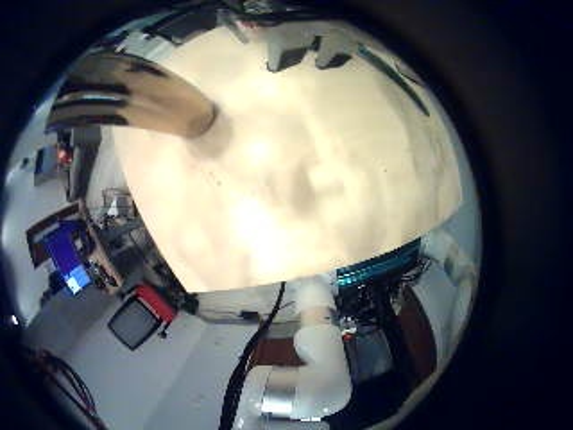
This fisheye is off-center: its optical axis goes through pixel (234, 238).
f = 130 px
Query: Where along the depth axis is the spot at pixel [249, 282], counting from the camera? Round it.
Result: 35 cm
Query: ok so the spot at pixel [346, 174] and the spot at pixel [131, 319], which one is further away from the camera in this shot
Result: the spot at pixel [131, 319]
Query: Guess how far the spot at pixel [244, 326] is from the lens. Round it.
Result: 145 cm
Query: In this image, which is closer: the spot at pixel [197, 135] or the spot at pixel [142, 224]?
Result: the spot at pixel [197, 135]
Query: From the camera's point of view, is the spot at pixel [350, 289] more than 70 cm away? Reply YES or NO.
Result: NO
